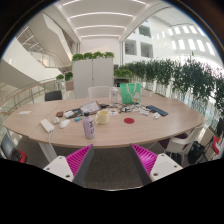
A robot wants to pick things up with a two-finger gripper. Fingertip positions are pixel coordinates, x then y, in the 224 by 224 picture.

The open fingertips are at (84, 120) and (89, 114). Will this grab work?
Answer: Yes

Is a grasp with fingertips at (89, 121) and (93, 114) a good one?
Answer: No

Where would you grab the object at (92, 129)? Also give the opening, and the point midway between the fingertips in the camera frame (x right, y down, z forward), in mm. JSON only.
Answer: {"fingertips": [[80, 117], [93, 117]], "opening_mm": 69, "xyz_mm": [-141, 33, 468]}

